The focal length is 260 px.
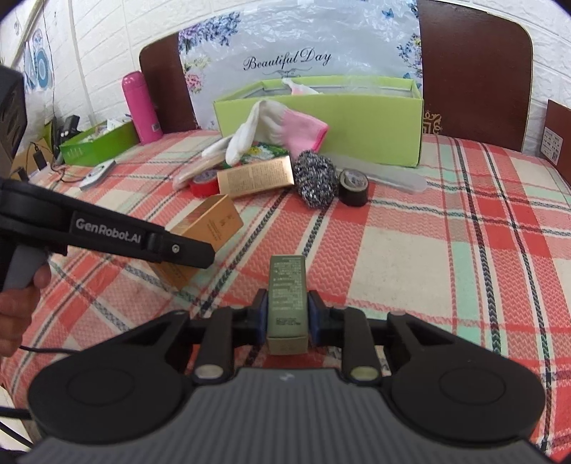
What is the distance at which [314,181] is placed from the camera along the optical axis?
0.819 feet

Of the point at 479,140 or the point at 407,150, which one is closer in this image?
the point at 407,150

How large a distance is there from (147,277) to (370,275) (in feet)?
0.621

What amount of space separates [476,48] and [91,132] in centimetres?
104.3

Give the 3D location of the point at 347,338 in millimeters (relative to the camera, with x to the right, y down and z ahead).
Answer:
(19, 33, 76)

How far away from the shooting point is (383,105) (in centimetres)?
25.9

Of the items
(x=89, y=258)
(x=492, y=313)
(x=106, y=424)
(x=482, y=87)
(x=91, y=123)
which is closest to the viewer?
(x=106, y=424)

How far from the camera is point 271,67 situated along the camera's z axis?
1.408 ft

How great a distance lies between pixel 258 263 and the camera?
0.212 metres

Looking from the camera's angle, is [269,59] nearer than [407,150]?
No

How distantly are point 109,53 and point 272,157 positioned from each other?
0.725 meters

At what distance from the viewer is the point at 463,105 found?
33.5 centimetres

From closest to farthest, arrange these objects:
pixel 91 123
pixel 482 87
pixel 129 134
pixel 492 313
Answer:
1. pixel 492 313
2. pixel 482 87
3. pixel 129 134
4. pixel 91 123

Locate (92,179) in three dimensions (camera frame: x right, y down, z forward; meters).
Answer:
(-0.378, -0.100, 0.411)

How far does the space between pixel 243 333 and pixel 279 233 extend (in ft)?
0.487

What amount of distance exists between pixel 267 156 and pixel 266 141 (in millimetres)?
30

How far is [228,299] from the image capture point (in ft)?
0.613

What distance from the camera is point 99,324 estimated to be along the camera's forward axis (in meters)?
0.173

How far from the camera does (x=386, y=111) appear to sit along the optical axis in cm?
26.2

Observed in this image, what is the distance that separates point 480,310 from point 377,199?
15.3cm

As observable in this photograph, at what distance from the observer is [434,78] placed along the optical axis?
1.088 ft

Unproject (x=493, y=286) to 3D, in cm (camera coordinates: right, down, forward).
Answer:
(16.1, 4.3, 15.7)

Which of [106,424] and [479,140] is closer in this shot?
[106,424]
